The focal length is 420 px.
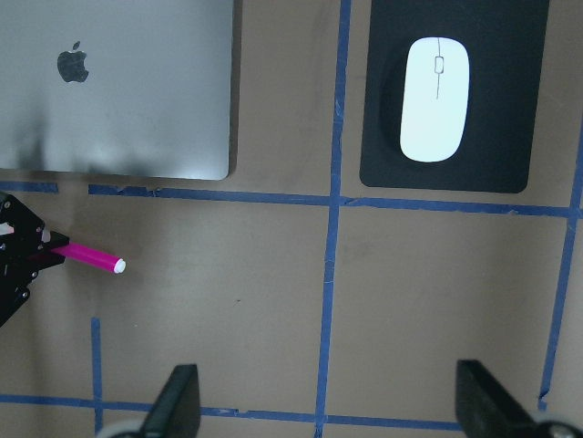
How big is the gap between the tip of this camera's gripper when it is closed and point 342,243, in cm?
27.5

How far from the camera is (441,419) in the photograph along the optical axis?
0.46 metres

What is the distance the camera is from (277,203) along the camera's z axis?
1.398 feet

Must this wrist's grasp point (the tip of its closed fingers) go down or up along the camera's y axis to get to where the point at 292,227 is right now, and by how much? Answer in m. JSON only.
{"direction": "up", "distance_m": 0.048}

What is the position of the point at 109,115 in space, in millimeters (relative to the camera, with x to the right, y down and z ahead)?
(-184, -99, 413)

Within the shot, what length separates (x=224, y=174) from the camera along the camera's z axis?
416 millimetres

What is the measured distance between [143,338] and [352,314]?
22.5cm

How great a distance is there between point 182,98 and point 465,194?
0.29 m

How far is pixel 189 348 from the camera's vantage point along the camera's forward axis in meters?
0.45

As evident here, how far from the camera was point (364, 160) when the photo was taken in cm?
41.6

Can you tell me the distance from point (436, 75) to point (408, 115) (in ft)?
0.14

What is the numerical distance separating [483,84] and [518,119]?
0.05 meters

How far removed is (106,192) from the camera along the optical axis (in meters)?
0.43

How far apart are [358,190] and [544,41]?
0.22 meters

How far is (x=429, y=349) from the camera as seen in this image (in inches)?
17.56

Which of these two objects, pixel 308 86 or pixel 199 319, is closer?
pixel 308 86

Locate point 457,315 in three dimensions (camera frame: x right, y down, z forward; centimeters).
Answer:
(16.8, 10.3, 43.9)

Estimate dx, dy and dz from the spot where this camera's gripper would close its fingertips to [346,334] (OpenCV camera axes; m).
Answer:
(0.042, 0.065, 0.286)

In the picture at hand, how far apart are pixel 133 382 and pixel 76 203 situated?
7.99 inches

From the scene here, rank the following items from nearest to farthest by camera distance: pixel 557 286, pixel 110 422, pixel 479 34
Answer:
pixel 479 34
pixel 557 286
pixel 110 422

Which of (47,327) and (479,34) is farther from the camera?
(47,327)

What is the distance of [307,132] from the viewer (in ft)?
1.36

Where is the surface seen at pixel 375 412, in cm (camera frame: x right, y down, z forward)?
(8.6, 21.5, 45.9)

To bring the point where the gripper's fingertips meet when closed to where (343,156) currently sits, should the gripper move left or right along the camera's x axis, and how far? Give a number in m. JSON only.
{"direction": "right", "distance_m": 0.036}

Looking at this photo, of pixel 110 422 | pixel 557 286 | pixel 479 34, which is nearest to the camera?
pixel 479 34

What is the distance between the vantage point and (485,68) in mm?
400

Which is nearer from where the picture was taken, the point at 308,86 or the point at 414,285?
the point at 308,86
